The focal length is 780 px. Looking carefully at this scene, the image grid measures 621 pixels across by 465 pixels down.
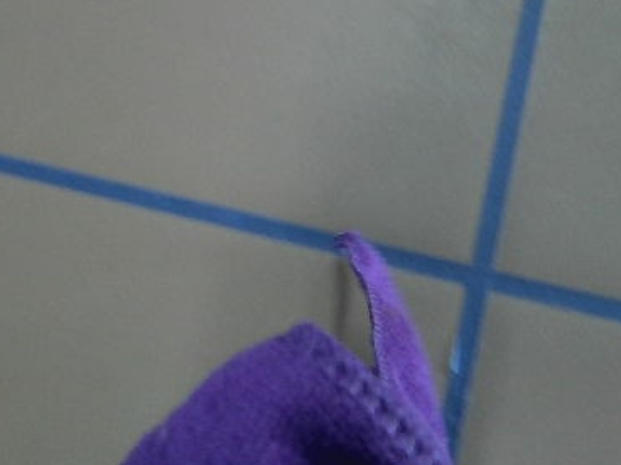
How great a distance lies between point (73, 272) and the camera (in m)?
0.39

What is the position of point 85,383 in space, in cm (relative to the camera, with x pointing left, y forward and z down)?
(11.0, 37.8, 7.4)

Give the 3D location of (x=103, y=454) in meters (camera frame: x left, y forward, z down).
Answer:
(0.099, 0.371, 0.106)

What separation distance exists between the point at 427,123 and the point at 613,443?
0.17 metres

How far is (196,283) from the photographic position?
38.3 centimetres

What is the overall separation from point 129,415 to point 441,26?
24.8cm

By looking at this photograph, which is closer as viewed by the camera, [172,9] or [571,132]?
[571,132]

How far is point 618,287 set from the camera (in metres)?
0.37

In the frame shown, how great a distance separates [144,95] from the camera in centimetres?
40.5

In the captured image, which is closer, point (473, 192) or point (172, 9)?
point (473, 192)

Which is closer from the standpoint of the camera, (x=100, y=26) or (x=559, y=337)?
(x=559, y=337)

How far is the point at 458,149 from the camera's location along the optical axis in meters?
0.39

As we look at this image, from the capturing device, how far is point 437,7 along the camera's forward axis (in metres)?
0.40

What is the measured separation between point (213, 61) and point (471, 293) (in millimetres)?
175

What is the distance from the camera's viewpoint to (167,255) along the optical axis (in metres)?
0.39

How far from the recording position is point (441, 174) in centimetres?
38.4

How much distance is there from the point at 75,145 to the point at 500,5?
0.755ft

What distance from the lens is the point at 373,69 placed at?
397mm

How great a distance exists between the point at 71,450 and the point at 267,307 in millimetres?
117

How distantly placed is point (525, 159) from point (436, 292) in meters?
0.08

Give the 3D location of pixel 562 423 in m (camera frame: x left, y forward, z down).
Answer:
(-0.109, 0.360, 0.083)
